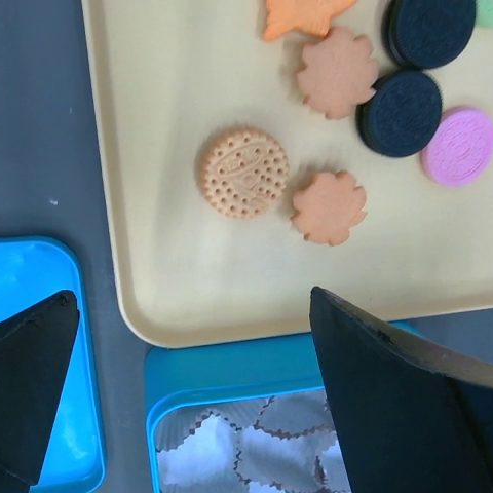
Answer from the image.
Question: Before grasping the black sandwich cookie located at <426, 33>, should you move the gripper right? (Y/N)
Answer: Y

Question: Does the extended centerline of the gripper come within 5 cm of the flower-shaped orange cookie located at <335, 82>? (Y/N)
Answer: N

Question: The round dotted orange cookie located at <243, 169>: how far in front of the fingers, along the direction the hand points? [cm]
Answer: 8.9 cm

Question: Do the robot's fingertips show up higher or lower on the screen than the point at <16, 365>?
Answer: Higher

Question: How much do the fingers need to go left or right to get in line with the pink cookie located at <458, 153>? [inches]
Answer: Right 6.2 in

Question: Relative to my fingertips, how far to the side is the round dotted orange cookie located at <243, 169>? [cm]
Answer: Right 2.8 cm

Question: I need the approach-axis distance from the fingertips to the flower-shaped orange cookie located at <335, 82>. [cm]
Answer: 11.6 cm

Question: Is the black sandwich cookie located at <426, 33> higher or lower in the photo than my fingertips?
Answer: Higher

